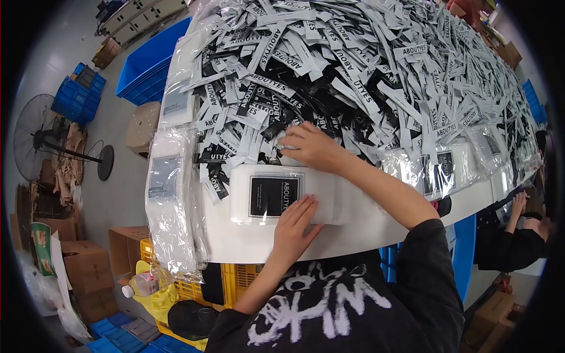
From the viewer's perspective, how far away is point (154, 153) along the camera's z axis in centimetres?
34.7

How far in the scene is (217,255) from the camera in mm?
384

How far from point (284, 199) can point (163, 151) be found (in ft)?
0.974

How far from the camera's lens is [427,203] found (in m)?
0.242

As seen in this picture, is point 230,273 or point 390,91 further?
point 230,273

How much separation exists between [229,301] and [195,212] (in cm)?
30.3

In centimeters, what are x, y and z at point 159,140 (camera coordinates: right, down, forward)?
(-29.2, -8.7, 35.1)

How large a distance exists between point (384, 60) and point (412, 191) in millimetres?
289

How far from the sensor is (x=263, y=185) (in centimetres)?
37.8

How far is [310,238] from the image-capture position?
0.334 m

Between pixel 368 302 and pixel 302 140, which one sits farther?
pixel 302 140

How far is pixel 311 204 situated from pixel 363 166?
0.124 meters

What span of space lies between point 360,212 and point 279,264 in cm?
19.8

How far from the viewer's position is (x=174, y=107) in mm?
383

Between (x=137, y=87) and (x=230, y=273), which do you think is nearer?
(x=230, y=273)

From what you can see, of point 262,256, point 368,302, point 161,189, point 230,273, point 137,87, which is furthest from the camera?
point 137,87

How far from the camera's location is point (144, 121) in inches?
30.63

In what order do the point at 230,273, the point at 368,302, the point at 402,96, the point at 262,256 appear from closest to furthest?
1. the point at 368,302
2. the point at 402,96
3. the point at 262,256
4. the point at 230,273

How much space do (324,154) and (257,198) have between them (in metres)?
0.163

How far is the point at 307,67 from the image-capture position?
0.281 metres

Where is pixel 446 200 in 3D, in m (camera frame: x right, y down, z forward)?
(0.452, 0.067, 0.340)

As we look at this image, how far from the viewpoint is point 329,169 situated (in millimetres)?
309

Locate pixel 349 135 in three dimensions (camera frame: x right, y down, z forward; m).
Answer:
(0.144, -0.089, 0.366)
